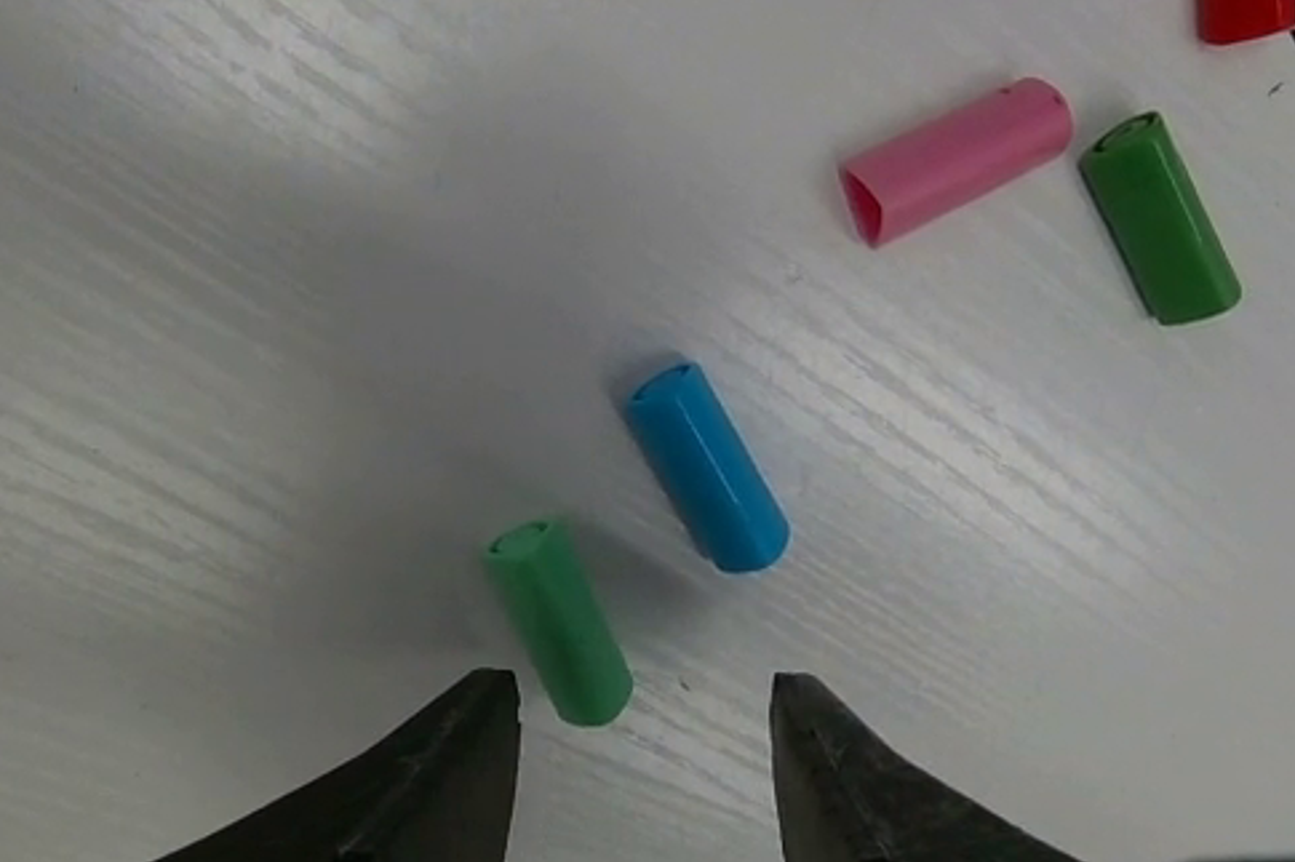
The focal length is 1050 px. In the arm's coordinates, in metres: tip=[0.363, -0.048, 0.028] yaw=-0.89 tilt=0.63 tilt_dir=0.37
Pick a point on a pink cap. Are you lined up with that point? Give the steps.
Pink cap: pixel (986, 142)
Going straight down, the gripper lands at: (630, 667)
Offset right in the picture ≈ 0.049 m
Offset up in the picture ≈ 0.075 m
Picture right, in the arm's axes = (cos(yaw), sin(yaw)) = (cos(-0.89), sin(-0.89)) = (0.629, -0.777)
Picture up, in the arm's axes = (-sin(yaw), cos(yaw)) = (0.777, 0.629)
Move = offset right × picture right + offset up × picture up = 0.049 × (0.629, -0.777) + 0.075 × (0.777, 0.629) = (0.089, 0.009) m
New position = tip + move = (0.363, -0.048) + (0.089, 0.009) = (0.452, -0.039) m
Length of the move = √(0.089² + 0.009²) = 0.089 m
Lined up (within 0.02 m)? 0.089 ≥ 0.02, so no
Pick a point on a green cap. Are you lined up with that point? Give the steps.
Green cap: pixel (543, 583)
Going straight down, the gripper lands at: (630, 667)
Offset right in the picture ≈ -0.013 m
Offset up in the picture ≈ 0.016 m
Picture right, in the arm's axes = (cos(yaw), sin(yaw)) = (cos(-0.89), sin(-0.89)) = (0.629, -0.777)
Picture up, in the arm's axes = (-sin(yaw), cos(yaw)) = (0.777, 0.629)
Move = offset right × picture right + offset up × picture up = -0.013 × (0.629, -0.777) + 0.016 × (0.777, 0.629) = (0.004, 0.020) m
New position = tip + move = (0.363, -0.048) + (0.004, 0.020) = (0.367, -0.028) m
Length of the move = √(0.004² + 0.020²) = 0.02040 m
Lined up (within 0.02 m)? 0.02040 ≥ 0.02, so no
